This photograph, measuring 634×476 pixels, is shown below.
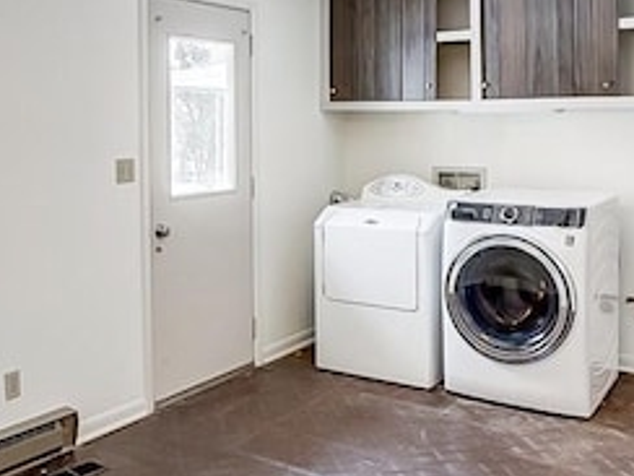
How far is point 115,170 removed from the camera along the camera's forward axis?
3708 mm

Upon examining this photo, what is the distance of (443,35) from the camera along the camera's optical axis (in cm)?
472

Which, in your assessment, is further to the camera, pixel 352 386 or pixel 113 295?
pixel 352 386

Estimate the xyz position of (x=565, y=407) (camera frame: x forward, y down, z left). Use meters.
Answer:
(4.02, 0.77, -1.15)

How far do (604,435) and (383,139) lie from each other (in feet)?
7.57

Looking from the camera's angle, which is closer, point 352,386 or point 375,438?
point 375,438

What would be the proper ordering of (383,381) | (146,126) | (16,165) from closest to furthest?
1. (16,165)
2. (146,126)
3. (383,381)

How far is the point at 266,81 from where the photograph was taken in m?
4.66

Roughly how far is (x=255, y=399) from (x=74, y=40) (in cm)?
200

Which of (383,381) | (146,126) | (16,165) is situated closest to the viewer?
(16,165)

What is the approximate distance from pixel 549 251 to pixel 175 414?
1948mm

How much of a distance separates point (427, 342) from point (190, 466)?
1.51 metres

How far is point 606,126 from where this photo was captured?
4.61 m

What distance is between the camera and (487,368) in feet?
13.8

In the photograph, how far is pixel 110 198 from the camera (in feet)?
12.1

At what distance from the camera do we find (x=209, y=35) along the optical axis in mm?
4229

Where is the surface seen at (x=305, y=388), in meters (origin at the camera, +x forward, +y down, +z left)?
(4.41, 0.77, 0.07)

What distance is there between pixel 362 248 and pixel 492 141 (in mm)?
1164

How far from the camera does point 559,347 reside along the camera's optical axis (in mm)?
3989

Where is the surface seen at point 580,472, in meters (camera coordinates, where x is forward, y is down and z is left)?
(3.42, 0.90, -1.03)

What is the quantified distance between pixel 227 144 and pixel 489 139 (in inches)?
64.9

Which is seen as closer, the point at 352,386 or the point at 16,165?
the point at 16,165

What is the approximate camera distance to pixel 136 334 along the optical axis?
155 inches
